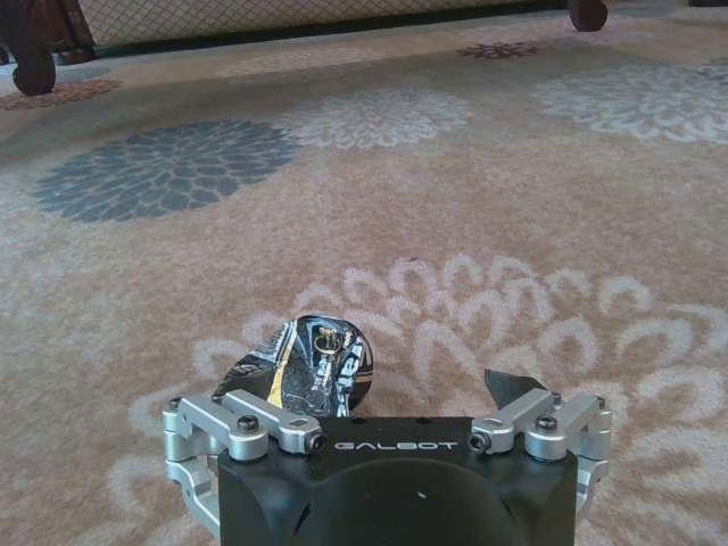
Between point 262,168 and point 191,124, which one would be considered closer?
point 262,168

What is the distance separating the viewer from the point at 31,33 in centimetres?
109.4

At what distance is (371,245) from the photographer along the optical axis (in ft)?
1.40

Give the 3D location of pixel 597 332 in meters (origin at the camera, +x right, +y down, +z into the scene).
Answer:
(0.167, 0.040, 0.310)

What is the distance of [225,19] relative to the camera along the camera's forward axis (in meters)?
1.49

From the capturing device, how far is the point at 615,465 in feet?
0.76

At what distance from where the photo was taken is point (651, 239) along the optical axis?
394 mm

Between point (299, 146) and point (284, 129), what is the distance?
93 mm

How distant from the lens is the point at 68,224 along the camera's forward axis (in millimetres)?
514

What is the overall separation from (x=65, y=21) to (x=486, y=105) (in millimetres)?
1442

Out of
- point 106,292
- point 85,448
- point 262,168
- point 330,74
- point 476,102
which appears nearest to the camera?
point 85,448

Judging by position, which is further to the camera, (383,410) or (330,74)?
(330,74)

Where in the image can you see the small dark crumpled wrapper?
(306,366)

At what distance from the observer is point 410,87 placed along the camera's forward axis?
885mm

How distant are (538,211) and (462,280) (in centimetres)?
14.6

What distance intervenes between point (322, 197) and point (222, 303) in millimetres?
199

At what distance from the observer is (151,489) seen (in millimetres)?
242

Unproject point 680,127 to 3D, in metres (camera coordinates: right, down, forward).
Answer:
(0.437, -0.201, 0.599)
